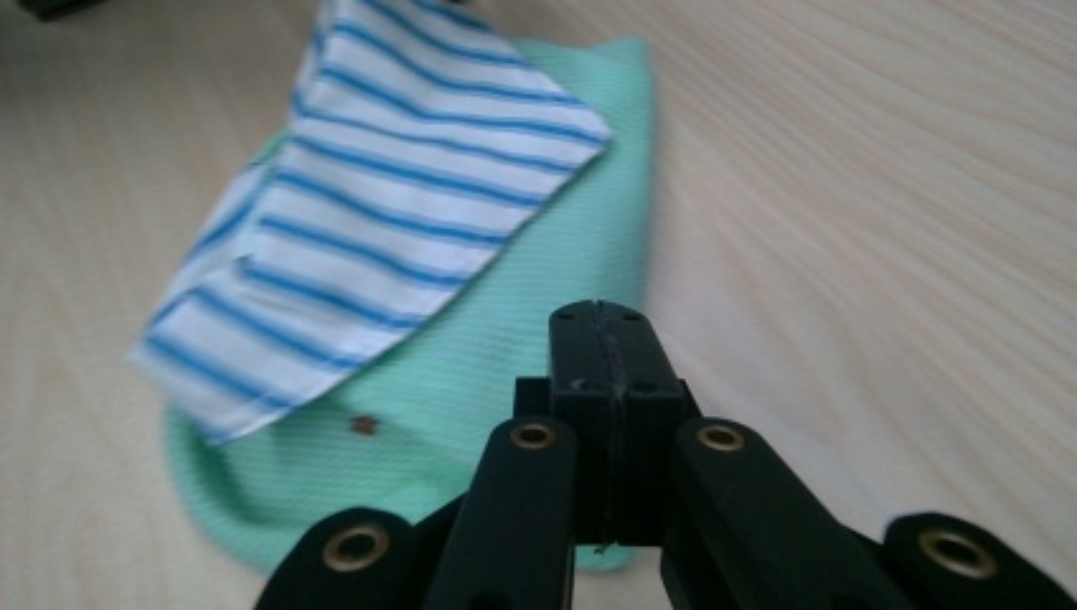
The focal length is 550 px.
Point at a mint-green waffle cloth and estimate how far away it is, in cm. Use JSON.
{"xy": [267, 484], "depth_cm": 14.1}
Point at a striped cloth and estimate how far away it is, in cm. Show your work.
Position in the image: (438, 135)
Edge pixels: (157, 382), (500, 38)
Size in pixels = √((500 - 157)² + (382 - 38)²) = 486 px
True size ≈ 16.0 cm
Depth = focal length × true size / size in pixels = 550 × 16.0 / 486 = 18.1 cm
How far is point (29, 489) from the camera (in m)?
0.15
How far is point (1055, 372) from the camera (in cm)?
14.2
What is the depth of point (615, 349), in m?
0.08
